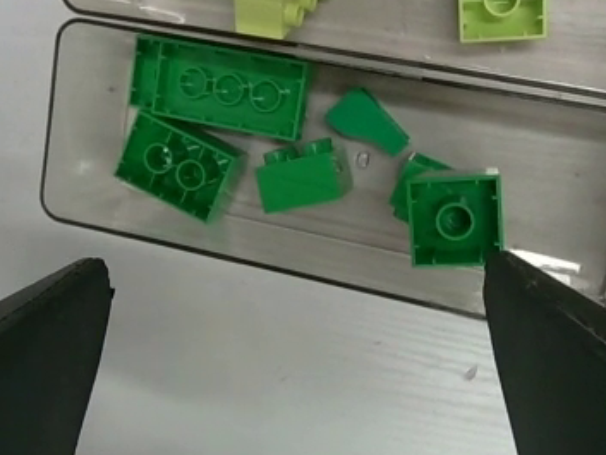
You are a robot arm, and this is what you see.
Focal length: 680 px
The 3D distance between the spot at pixel (491, 215) and the spot at pixel (234, 380) comes to 15.5cm.
Measured from the camera, the spot at pixel (119, 431) sits behind the spot at pixel (239, 30) by 9.3cm.
The vector from the spot at pixel (119, 431) to the spot at pixel (277, 110) has a length of 18.6cm.
Measured from the camera, the spot at pixel (512, 115) is 27.3cm away.
The camera sees the spot at pixel (234, 380) at a depth of 32.7cm.
The depth of the spot at pixel (109, 256) is 32.9cm.
